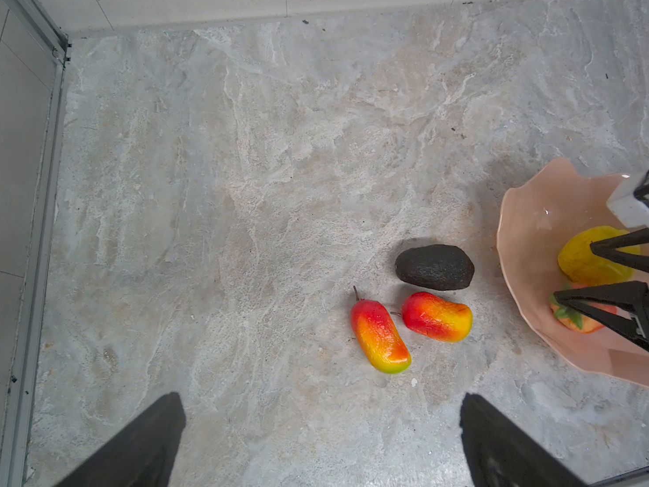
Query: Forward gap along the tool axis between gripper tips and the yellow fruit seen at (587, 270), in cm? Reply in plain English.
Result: The remaining forward travel before the fingers are even with the yellow fruit seen at (587, 270) is 23.3cm.
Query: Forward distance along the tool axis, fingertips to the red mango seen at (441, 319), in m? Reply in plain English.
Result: For the fingertips to be even with the red mango seen at (441, 319), the arm must advance 0.193m.
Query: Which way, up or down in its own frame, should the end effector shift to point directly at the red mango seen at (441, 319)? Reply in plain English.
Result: To aim directly at the red mango seen at (441, 319), the end effector must shift, in its own frame, down.
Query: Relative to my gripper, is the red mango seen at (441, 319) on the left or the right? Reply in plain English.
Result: To line up with the red mango seen at (441, 319), the gripper must shift right.
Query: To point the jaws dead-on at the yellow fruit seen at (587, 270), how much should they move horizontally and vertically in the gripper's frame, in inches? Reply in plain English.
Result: The in-plane displacement from the gripper axis to the yellow fruit seen at (587, 270) amounts to 12.6in to the right and 4.3in down.
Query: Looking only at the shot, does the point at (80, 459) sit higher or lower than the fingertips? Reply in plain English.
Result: In the shot, the point at (80, 459) appears lower than the fingertips.
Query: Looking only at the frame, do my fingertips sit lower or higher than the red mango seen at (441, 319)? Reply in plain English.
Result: The fingertips are lower in the frame.
